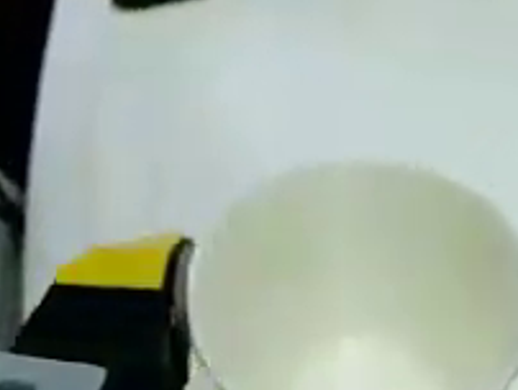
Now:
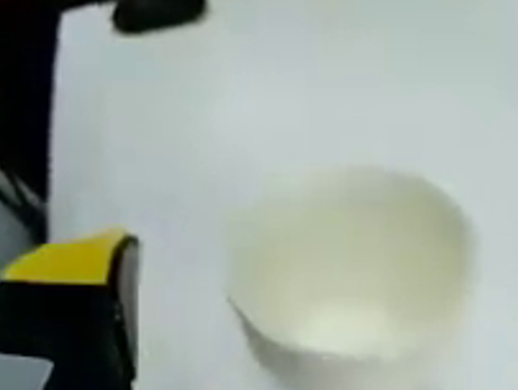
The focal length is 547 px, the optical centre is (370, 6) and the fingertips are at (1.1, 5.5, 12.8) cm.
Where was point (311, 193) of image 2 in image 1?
[314, 188]
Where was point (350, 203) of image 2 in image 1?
[357, 201]
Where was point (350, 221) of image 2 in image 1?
[357, 222]
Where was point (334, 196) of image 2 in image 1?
[340, 192]
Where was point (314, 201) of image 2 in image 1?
[317, 197]
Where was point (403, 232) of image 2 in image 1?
[418, 235]
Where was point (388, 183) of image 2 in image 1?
[400, 178]
